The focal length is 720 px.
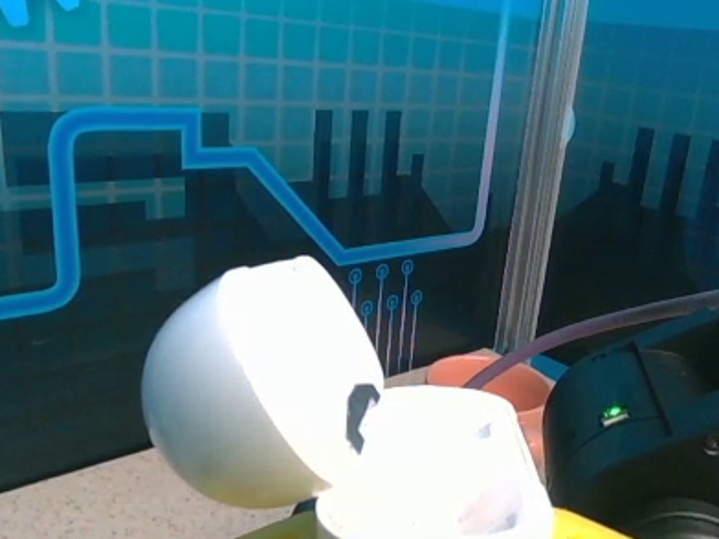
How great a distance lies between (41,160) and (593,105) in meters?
0.584

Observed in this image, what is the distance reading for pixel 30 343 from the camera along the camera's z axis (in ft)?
1.852

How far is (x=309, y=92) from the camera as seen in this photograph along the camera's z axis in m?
0.660

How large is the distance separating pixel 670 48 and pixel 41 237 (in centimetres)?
62.9

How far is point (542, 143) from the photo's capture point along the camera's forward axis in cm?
84.9

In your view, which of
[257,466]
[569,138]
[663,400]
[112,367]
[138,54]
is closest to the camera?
[257,466]

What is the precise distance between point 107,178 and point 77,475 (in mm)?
245

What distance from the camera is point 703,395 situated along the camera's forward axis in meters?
0.172

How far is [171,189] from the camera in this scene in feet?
1.981

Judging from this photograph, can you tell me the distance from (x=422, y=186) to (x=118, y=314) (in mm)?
345

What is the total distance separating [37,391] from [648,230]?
24.74 inches

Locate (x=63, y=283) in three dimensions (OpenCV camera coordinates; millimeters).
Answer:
(-226, 11, 568)

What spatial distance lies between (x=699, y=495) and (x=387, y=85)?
61.0 cm

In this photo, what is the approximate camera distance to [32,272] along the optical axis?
0.552 m

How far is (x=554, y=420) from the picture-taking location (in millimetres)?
202

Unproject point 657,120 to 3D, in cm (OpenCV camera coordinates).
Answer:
(32.4, -16.3, 75.5)

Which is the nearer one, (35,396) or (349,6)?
(35,396)

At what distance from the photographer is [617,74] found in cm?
78.5

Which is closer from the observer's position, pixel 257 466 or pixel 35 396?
pixel 257 466

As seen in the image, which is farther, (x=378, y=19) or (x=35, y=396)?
(x=378, y=19)

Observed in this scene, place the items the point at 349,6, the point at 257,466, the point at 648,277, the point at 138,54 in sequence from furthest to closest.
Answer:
the point at 648,277
the point at 349,6
the point at 138,54
the point at 257,466

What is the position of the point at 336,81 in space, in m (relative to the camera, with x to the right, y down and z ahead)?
(-0.020, -0.175, 0.676)

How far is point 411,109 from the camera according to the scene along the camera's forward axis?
74.2cm
